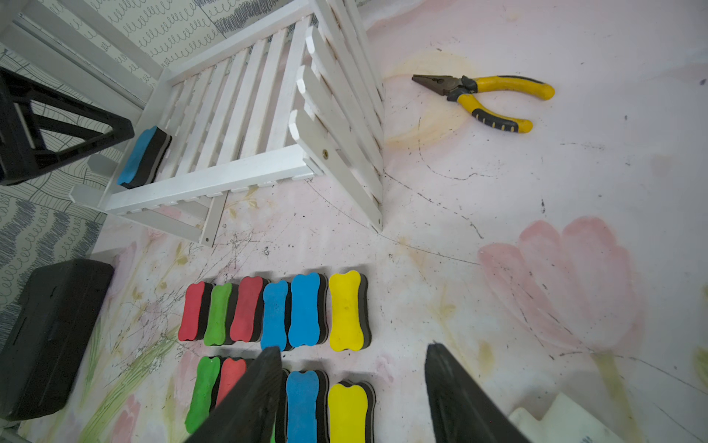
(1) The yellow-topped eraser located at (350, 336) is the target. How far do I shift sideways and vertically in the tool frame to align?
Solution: left 1 mm / down 113 mm
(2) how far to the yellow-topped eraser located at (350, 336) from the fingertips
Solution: ~152 mm
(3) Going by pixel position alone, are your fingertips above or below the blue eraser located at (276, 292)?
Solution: below
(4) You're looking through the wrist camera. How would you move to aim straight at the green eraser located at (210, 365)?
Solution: left 170 mm / down 193 mm
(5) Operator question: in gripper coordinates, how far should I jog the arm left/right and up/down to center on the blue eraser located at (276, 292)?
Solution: left 89 mm / down 118 mm
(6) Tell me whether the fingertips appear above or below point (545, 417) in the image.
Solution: above
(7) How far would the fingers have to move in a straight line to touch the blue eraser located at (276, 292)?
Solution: ~220 mm
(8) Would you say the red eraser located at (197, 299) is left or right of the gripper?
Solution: left
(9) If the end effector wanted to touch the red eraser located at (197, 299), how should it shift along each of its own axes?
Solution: left 214 mm / down 162 mm / forward 196 mm
